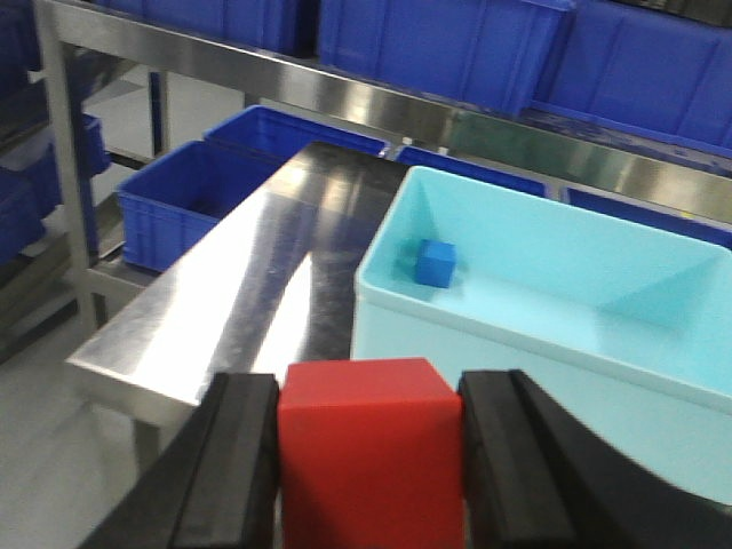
the red cube seen at (x=368, y=452)/the small blue cube seen at (x=435, y=261) closer to camera = The red cube.
camera range to the light cyan tub = 22 inches.
